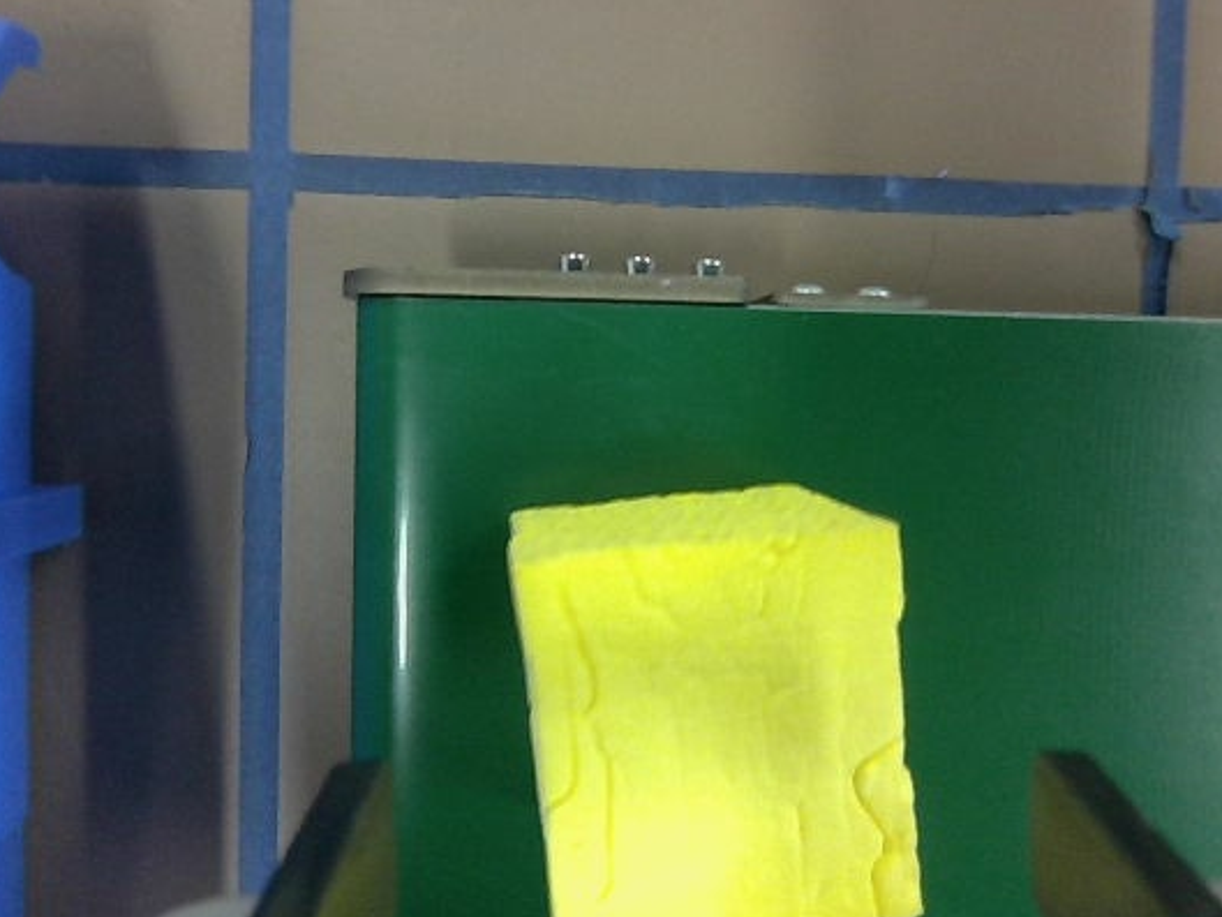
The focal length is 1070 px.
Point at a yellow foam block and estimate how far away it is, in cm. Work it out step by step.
Position in the image: (714, 664)
Endpoints: (535, 737), (901, 702)
Apparent span = √((901 - 535)² + (737 - 702)²) = 368 px
True span ≈ 5.7 cm
Depth = focal length × true span / apparent span = 1070 × 5.7 / 368 = 16.6 cm
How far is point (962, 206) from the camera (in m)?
0.290
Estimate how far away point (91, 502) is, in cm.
27.3
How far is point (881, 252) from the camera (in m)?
0.288
